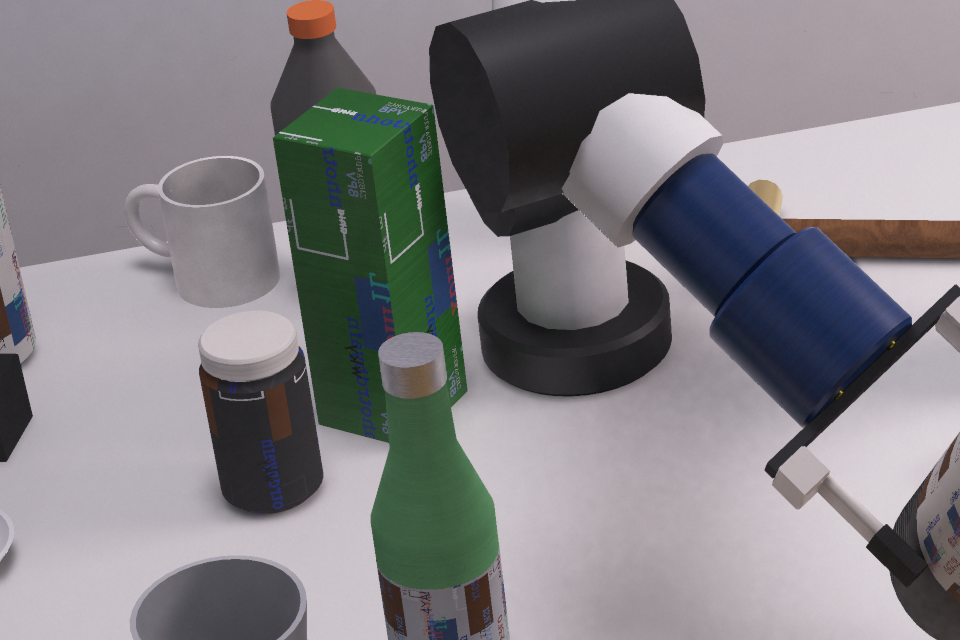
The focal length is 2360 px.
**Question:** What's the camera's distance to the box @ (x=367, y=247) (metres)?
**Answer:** 1.35 m

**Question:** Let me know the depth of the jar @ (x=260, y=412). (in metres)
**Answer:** 1.34 m

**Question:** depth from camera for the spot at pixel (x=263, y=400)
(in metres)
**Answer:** 1.33 m

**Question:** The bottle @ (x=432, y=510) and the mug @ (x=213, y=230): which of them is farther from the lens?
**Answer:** the mug

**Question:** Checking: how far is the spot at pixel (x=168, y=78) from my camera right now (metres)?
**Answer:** 1.85 m

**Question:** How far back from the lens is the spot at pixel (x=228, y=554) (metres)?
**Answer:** 1.35 m

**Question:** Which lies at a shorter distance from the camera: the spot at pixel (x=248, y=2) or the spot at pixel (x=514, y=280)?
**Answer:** the spot at pixel (x=514, y=280)

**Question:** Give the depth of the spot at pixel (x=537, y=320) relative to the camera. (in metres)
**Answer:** 1.46 m

